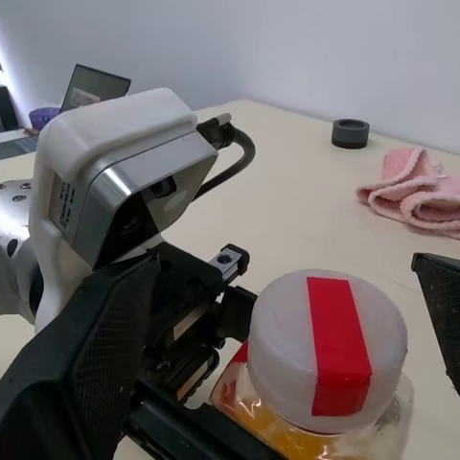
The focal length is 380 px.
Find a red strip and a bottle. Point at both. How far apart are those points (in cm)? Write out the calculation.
Red strip: at (343, 361), depth ~ 8.6 cm
Bottle: at (315, 383), depth ~ 8.4 cm
Difference across the image ~ 0.8 cm
Depth difference = 8.6 - 8.4 = 0.2 cm
Distance = sqrt(difference across the image**2 + depth difference**2) = sqrt(0.8**2 + 0.2**2) = 0.8 cm
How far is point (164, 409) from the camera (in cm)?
11.3
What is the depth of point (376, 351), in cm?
8.8
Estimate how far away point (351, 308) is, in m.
0.095
